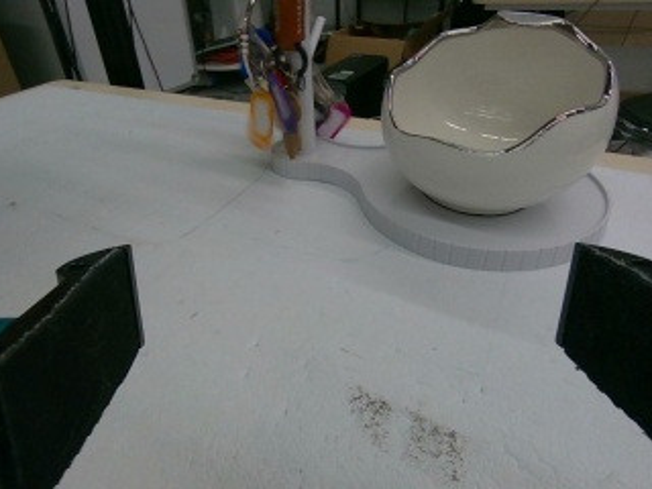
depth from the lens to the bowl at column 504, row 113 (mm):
321
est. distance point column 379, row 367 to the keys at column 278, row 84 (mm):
223
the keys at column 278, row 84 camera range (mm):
330
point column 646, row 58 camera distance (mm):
1852
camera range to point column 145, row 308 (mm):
245
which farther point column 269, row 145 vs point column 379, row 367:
point column 269, row 145
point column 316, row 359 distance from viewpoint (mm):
216
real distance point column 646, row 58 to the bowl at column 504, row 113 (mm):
2035
